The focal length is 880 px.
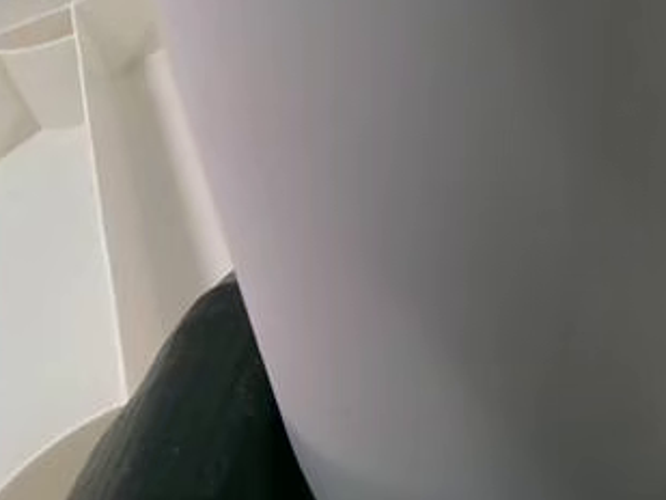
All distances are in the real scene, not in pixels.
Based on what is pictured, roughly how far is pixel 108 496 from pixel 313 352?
0.056 ft

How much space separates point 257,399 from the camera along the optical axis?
0.065 meters

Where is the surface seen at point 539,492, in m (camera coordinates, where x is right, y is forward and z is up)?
(0.014, 0.057, -0.016)

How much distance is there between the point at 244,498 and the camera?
60 mm

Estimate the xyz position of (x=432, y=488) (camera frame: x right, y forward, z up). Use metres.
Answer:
(0.007, 0.059, -0.016)

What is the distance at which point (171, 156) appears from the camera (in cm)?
30.1

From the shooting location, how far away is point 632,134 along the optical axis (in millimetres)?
52

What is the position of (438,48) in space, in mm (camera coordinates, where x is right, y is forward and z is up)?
(6, 49, 11)

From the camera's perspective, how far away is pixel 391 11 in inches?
1.89

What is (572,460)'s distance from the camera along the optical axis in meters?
0.056

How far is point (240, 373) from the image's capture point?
67 millimetres

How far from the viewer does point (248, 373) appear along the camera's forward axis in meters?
0.067

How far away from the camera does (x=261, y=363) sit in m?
0.068
